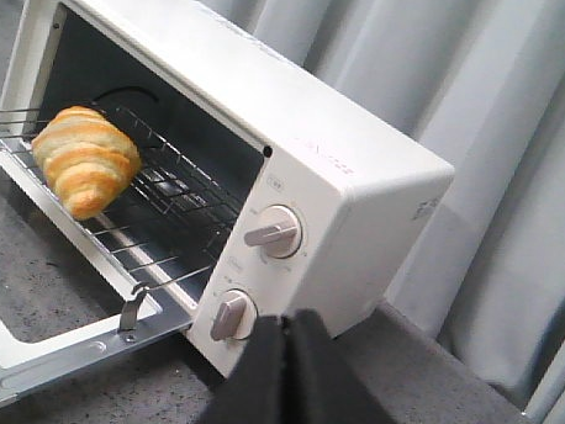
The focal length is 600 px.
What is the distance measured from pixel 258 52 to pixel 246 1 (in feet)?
0.817

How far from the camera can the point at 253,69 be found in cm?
53.2

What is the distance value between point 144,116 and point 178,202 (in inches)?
4.44

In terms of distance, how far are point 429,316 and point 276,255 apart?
0.339 metres

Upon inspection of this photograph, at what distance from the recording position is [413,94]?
687mm

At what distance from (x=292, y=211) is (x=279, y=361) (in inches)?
12.14

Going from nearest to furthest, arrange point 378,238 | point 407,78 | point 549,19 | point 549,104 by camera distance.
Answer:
point 378,238, point 549,19, point 549,104, point 407,78

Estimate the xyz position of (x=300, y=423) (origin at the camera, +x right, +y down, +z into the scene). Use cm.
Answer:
(0.3, 2.9, 8.5)

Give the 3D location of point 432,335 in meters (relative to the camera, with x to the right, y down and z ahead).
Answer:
(0.171, 0.141, 0.692)

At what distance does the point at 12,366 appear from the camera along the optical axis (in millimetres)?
377

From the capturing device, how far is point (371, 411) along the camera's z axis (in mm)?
80

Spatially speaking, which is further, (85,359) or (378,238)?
(378,238)

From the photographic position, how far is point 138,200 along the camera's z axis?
23.90 inches

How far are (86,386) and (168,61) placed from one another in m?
0.242

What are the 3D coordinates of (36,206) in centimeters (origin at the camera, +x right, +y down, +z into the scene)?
(-23.1, -0.5, 57.4)

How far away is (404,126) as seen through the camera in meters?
0.702

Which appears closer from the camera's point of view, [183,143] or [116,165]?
[116,165]

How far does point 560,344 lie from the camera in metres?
0.628

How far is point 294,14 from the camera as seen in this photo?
744mm

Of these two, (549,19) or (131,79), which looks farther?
(131,79)

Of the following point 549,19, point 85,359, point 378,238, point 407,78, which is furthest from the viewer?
point 407,78

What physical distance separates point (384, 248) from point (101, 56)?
1.104 feet

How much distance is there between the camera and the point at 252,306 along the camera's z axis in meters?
0.425
